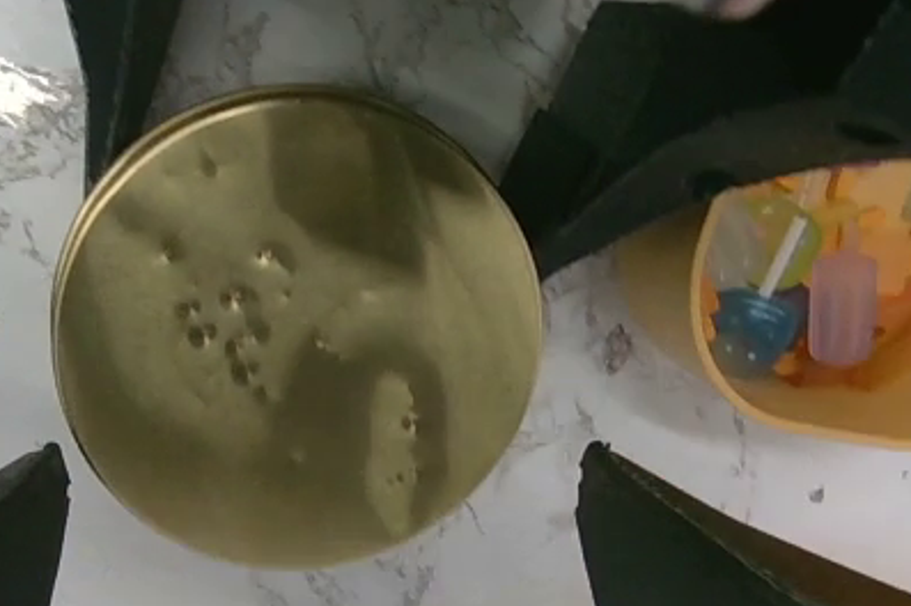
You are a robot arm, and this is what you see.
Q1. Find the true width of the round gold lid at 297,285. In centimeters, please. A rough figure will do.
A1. Around 8 cm

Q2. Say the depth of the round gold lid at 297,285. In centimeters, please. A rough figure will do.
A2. Around 15 cm

